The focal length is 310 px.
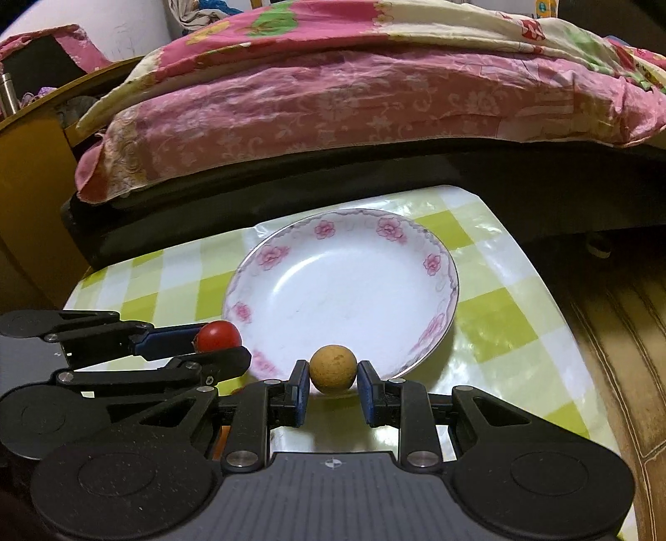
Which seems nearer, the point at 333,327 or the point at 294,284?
the point at 333,327

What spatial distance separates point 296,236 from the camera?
0.284m

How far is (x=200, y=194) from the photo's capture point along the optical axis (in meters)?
0.324

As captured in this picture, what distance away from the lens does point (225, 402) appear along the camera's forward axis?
0.088 m

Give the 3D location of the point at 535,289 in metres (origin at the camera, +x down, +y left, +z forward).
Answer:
(-0.004, -0.169, 0.221)

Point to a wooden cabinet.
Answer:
(29, 175)

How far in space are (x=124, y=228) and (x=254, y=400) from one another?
37.0 centimetres

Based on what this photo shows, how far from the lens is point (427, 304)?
219mm

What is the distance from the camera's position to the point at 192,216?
334 mm

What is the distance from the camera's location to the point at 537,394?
0.168 meters

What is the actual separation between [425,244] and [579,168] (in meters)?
0.300

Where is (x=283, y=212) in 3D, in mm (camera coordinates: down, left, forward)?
(-92, 60, 341)

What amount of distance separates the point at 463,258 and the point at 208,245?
26.9 centimetres

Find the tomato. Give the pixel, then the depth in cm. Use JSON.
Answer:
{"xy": [219, 336], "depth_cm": 16.7}

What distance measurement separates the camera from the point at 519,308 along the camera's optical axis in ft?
0.699

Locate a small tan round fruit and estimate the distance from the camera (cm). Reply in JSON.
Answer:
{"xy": [333, 368], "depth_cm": 13.6}

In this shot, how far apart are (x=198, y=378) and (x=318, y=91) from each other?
28.3 cm

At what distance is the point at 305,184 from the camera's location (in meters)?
0.320

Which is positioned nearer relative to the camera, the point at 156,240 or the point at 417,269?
the point at 417,269

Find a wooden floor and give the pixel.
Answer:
[616, 333]

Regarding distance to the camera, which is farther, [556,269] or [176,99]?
[556,269]
